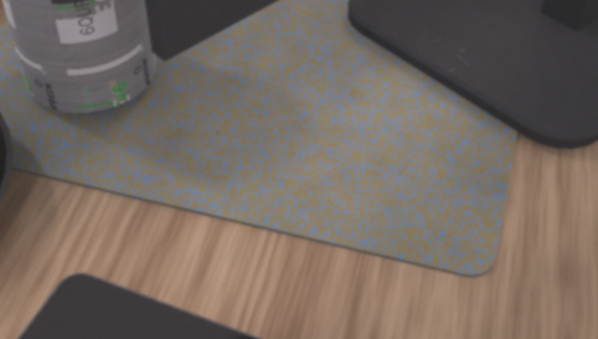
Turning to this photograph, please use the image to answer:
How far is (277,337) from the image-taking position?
38.7 cm

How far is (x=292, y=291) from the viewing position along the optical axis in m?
0.403

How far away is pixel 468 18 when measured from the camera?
0.522 metres

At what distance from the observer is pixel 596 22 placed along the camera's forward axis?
0.519m

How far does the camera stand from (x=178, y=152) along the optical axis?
18.11 inches

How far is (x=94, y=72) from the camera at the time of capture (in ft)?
1.495
